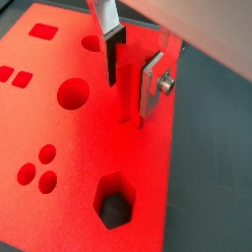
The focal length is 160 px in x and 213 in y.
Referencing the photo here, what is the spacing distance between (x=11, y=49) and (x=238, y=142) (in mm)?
310

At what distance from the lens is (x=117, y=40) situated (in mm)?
132

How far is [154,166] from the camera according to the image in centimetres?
14.1

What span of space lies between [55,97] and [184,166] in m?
0.163

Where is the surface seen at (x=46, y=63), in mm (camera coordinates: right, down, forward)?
(-96, -57, 187)

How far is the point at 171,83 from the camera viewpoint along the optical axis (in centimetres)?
10.7

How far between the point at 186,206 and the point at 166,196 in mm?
62

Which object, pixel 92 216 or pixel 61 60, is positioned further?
pixel 61 60

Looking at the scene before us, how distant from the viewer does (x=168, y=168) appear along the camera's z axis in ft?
0.465

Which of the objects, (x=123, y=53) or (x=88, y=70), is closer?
(x=123, y=53)

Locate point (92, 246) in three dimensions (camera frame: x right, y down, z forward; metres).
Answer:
(-0.025, 0.065, 0.114)

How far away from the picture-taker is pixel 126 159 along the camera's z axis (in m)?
0.143

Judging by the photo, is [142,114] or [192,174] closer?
[142,114]

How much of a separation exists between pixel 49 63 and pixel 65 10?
0.284 ft

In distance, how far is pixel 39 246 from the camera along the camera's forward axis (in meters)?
0.112

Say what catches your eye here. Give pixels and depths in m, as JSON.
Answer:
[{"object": "peg", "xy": [128, 97], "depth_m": 0.142}, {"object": "hexagon", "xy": [115, 201], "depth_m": 0.169}, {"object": "block", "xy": [87, 147], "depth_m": 0.145}]

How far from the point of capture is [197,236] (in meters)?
0.166

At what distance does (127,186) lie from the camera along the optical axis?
0.144 m
